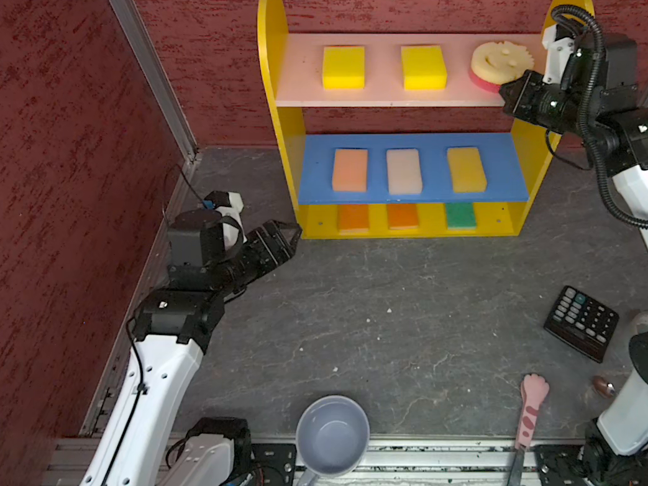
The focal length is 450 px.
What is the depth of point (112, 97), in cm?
93.4
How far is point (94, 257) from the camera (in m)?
0.87
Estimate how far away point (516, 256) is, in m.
1.03
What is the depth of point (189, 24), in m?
0.99
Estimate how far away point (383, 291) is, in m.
0.97
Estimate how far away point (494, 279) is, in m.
1.00
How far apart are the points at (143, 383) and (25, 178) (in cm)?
45.6
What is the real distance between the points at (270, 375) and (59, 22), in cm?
73.2
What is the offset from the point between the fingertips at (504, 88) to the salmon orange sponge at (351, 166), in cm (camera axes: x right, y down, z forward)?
-26.6, 11.2, 24.8
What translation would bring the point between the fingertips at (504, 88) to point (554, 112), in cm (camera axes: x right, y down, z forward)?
3.1, 6.1, -12.9
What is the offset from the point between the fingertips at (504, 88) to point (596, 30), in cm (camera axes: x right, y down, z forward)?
3.5, -0.8, -24.0
